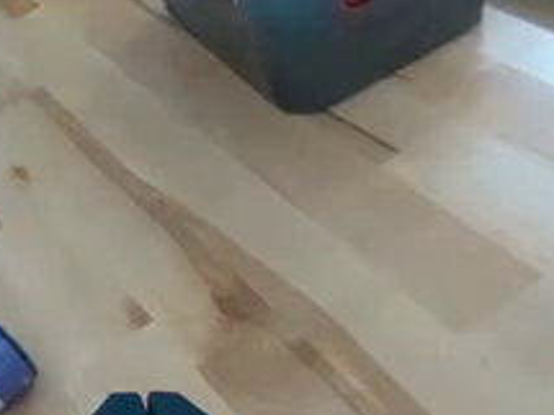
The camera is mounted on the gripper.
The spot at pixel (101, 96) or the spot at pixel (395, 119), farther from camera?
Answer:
spot at pixel (101, 96)
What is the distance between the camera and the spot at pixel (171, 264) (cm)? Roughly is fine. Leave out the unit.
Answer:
40
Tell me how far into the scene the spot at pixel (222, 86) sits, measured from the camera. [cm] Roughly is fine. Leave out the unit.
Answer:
50
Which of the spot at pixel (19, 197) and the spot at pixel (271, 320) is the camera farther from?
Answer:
spot at pixel (19, 197)
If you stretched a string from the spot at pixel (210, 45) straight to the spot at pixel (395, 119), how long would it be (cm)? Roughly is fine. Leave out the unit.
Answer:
14
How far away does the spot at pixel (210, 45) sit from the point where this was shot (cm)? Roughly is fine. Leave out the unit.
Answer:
52
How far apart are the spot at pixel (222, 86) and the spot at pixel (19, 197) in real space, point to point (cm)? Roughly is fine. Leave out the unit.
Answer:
13
